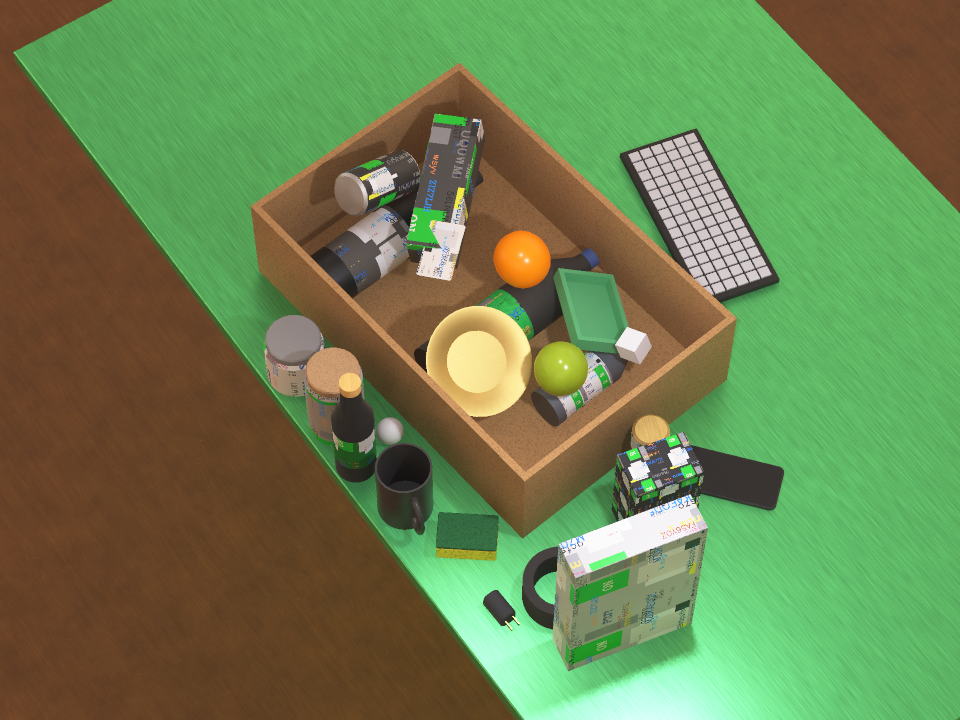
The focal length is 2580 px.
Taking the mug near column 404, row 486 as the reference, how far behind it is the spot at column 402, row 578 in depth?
0.93 m
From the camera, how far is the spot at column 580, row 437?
3.54 m
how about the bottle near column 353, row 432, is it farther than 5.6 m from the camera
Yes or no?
no
